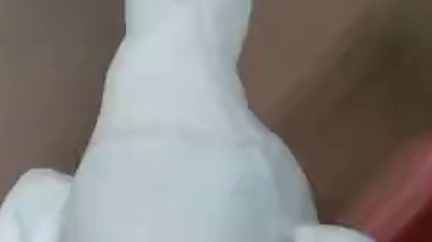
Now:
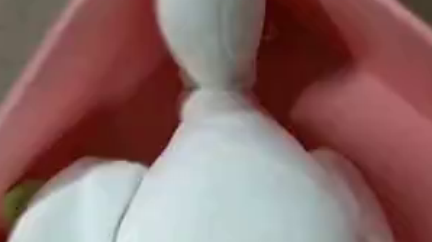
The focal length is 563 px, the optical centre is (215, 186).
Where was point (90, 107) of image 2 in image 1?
out of view
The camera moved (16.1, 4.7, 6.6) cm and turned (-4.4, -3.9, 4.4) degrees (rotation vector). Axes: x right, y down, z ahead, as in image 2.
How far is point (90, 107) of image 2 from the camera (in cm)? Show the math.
Same point in image 1: out of view, so can't triangulate
Estimated depth ≈ 27.1 cm
